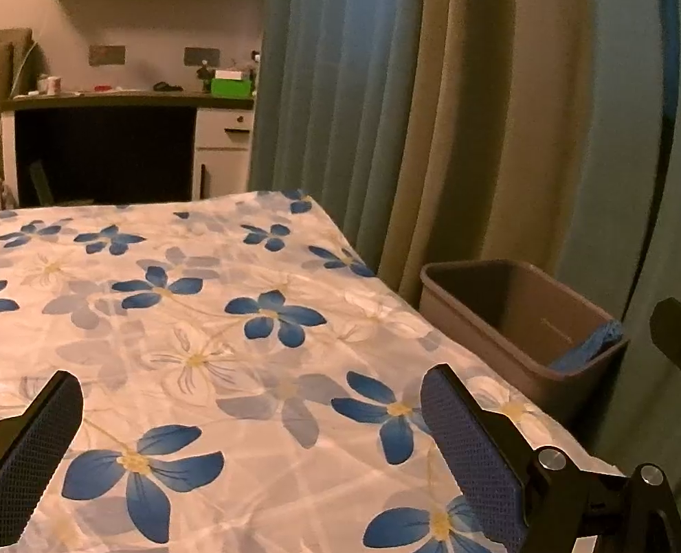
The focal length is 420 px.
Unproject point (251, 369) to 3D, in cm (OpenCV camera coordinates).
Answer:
(-7.4, 8.0, 34.6)

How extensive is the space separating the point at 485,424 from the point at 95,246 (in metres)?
0.550

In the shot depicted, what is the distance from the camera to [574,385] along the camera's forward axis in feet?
1.169

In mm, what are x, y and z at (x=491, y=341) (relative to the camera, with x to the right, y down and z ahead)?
(153, 64, 397)

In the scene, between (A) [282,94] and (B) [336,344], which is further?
(A) [282,94]

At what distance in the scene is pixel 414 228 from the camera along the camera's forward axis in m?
0.723

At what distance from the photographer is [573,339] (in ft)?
1.743

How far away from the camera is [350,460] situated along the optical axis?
27.6 centimetres

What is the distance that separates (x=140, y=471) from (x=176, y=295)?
237 millimetres

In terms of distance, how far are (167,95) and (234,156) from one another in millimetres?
340

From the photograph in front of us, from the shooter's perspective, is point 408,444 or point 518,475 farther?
point 408,444

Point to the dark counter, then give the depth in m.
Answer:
[126,99], 1.219 m

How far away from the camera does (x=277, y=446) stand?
276 millimetres

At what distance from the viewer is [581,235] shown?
20.51 inches

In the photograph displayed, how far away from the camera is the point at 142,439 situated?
249mm

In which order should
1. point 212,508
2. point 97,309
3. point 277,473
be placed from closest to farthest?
point 212,508 < point 277,473 < point 97,309

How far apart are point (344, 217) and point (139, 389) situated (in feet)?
2.218

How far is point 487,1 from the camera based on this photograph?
1.659 ft
